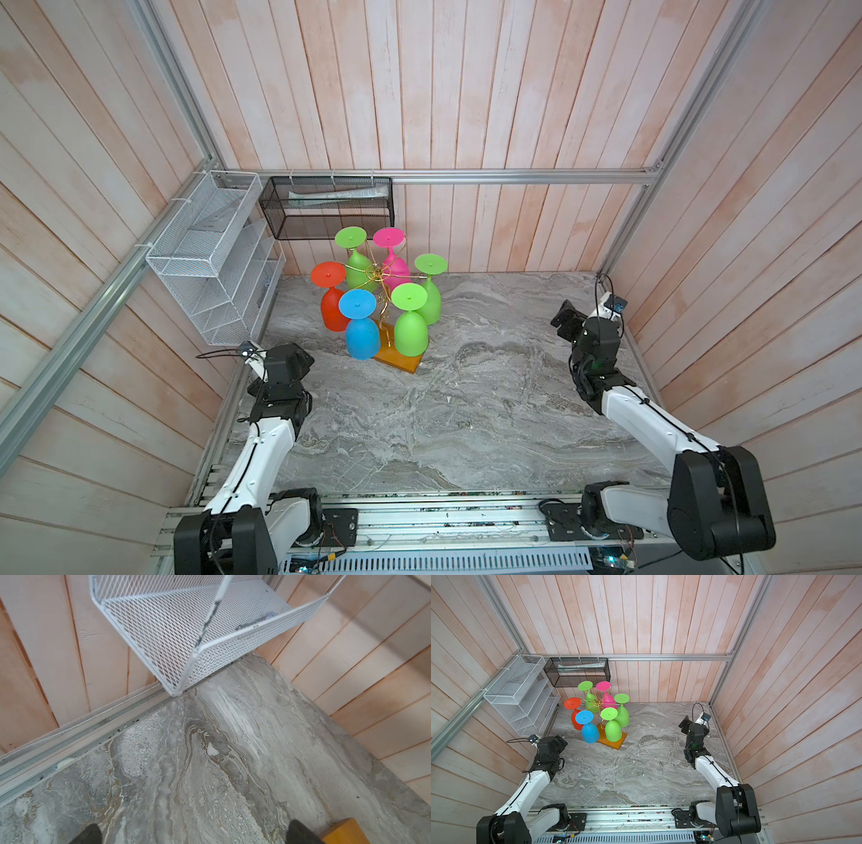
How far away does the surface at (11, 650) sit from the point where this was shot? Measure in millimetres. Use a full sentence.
The scene depth at the surface at (11, 650) is 159mm.
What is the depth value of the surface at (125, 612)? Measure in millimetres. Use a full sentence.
From the viewpoint of this photo, the surface at (125, 612) is 178mm away.
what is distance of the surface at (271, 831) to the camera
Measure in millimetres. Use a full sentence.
Relative to the camera, the surface at (271, 831) sits at a depth of 259mm.
